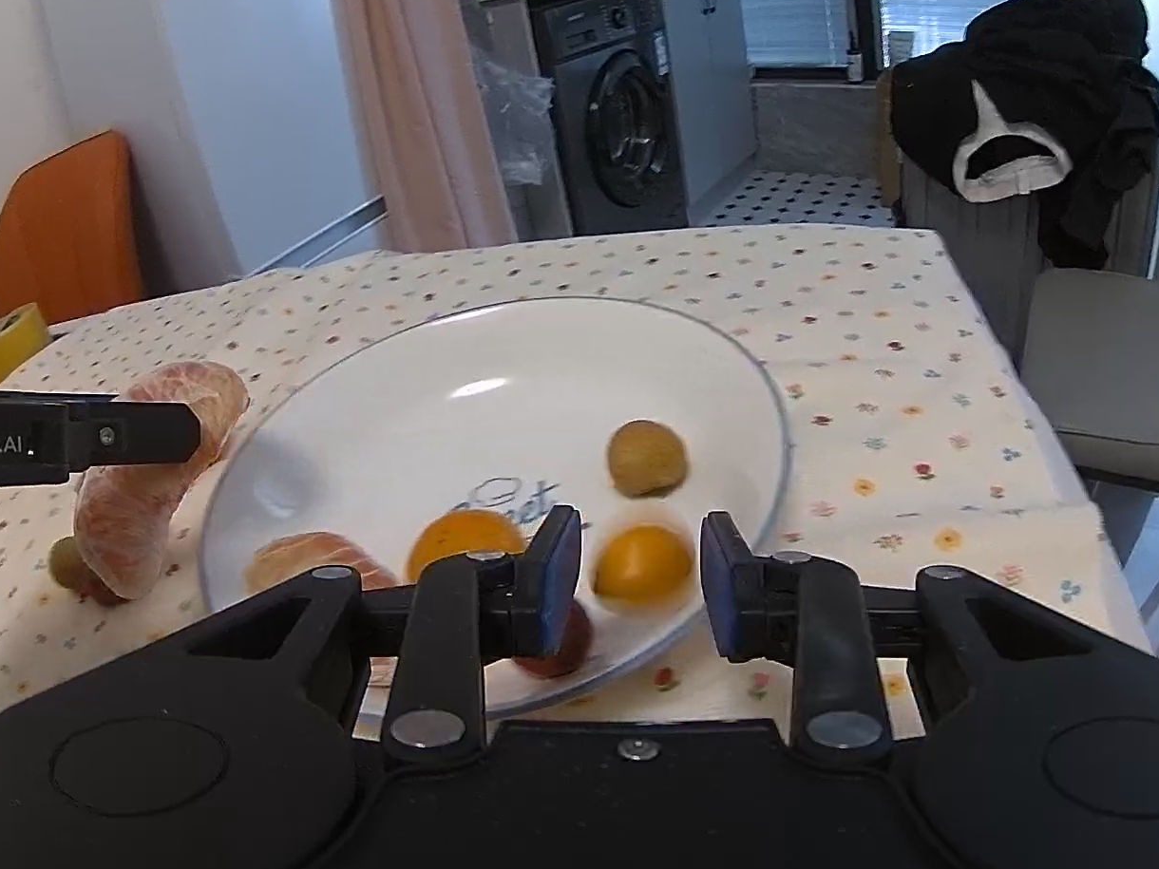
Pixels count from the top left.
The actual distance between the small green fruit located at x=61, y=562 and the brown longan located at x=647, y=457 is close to 27.1 cm.
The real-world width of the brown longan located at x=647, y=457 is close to 2.8 cm.
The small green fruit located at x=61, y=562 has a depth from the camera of 23.1 cm.
